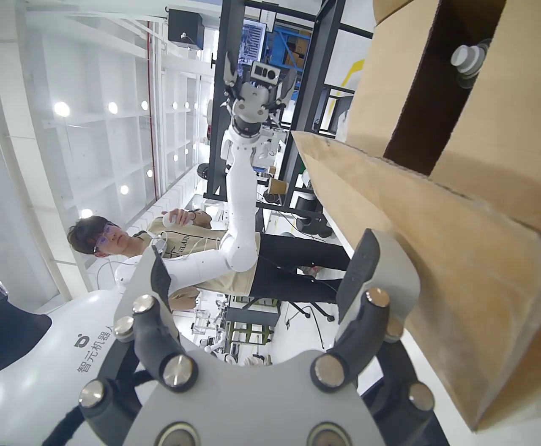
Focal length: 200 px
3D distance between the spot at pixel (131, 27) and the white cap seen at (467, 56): 5.2 m.
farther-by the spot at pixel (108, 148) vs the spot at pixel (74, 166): 0.6 m.
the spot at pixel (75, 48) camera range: 2.7 m.
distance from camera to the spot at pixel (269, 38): 2.7 m.
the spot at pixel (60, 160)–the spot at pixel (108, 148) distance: 1.0 m.
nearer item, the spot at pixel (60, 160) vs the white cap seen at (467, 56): The white cap seen at (467, 56).
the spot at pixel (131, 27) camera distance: 3.3 m.
